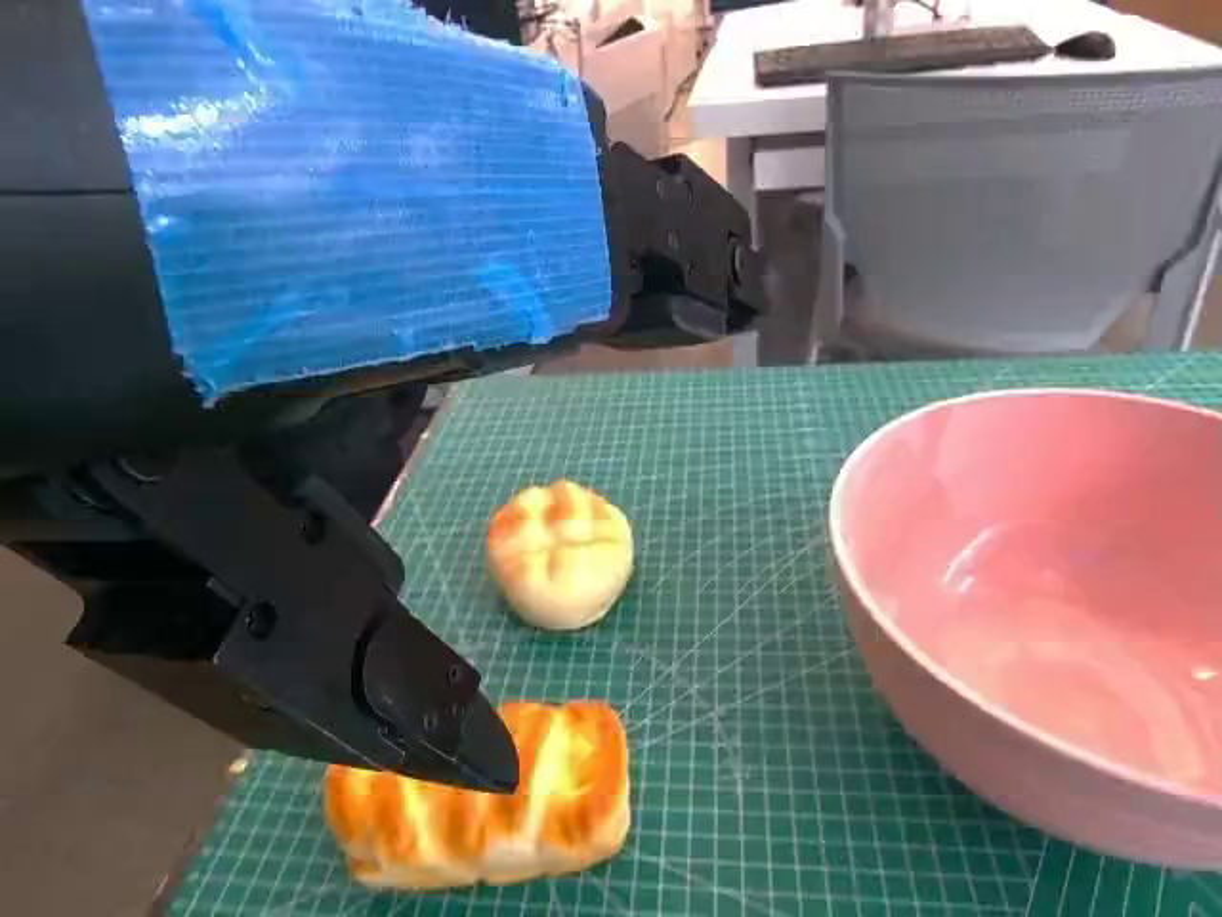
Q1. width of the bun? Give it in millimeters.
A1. approx. 73mm

